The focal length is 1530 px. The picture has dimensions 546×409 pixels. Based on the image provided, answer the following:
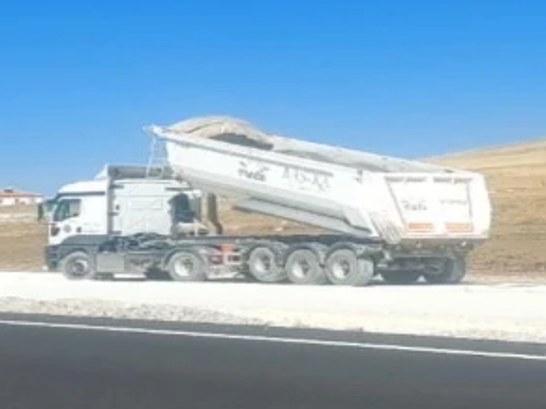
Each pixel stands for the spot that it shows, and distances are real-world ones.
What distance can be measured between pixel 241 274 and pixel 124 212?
4.29 metres

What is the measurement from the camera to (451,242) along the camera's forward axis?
102 ft

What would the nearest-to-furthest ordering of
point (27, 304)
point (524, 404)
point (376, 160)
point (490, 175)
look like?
point (524, 404) < point (27, 304) < point (376, 160) < point (490, 175)

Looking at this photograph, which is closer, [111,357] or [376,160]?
[111,357]

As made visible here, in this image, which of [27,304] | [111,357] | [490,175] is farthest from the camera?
[490,175]

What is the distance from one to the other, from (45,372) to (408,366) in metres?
3.17

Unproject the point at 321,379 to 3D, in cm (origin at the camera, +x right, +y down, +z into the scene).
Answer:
(40, 144, 1267)

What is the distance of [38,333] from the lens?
60.3 ft

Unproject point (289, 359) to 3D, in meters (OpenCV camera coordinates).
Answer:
(0.16, 1.45, 14.49)

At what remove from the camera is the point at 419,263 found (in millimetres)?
31193

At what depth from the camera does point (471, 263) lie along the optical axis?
126ft

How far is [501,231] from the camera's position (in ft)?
152

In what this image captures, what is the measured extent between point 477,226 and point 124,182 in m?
8.82

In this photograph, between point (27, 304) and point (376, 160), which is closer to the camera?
point (27, 304)

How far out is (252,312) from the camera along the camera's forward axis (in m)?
20.1

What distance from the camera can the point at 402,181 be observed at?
30.6m

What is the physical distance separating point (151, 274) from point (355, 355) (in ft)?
69.3

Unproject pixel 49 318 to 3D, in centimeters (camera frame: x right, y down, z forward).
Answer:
(-301, 154, 2128)

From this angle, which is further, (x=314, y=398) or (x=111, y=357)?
(x=111, y=357)

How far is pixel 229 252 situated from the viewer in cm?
3288

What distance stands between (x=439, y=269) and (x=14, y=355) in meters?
16.9

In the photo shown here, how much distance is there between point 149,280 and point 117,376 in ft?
71.9

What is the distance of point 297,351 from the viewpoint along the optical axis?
1527cm
